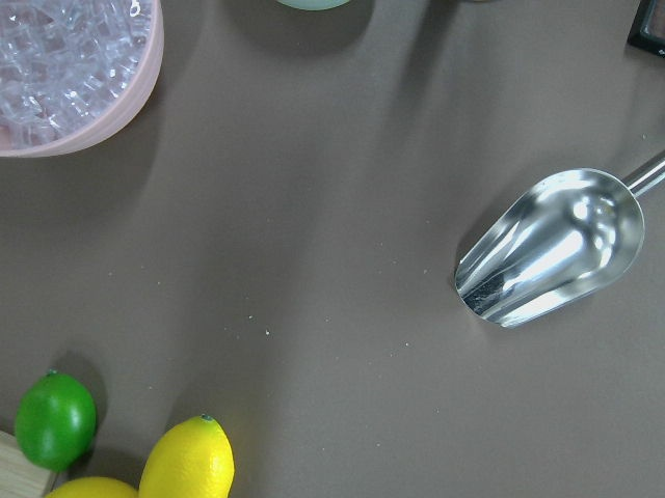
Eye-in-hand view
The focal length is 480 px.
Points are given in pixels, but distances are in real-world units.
### What distance is there between the point at column 521, row 174 and the point at column 637, row 35? Tell me briefly.
Estimated: 15.7 cm.

### How far off is the point at column 584, row 148 from whoever took this picture? Answer in a sentence.
The depth is 41.5 cm.

### Estimate the distance that separates the point at column 584, row 148 and the point at column 358, row 411. Tell me briefly.
Best guess: 29.6 cm.

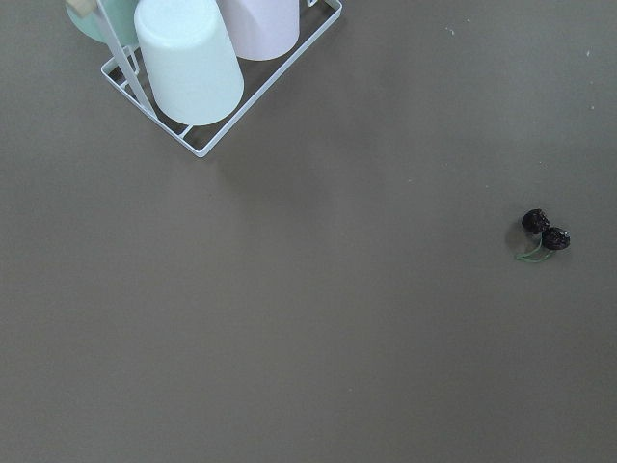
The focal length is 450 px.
### What distance is there between the point at column 546, row 362 and the point at column 509, row 25? Tell me briefly.
Estimated: 37.4 cm.

### How far off is the point at column 509, row 25 from whoever took this picture? Answer in a sentence.
The depth is 51.6 cm.

### Estimate the distance that separates the point at column 521, row 418 and the point at column 191, row 380. Tell me briefly.
Best guess: 31.4 cm.

